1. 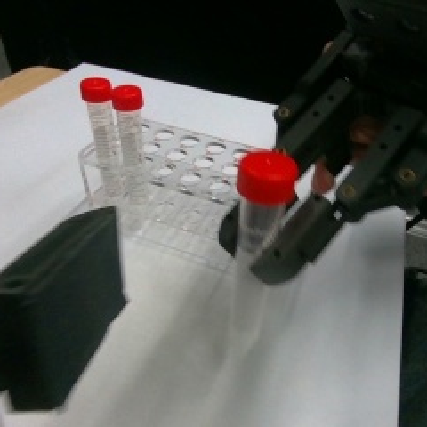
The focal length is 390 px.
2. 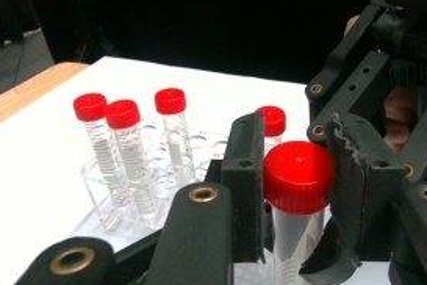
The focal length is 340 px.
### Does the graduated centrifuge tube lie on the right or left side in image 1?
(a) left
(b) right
(a) left

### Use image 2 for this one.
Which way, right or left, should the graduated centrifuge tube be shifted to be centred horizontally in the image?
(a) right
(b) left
(b) left

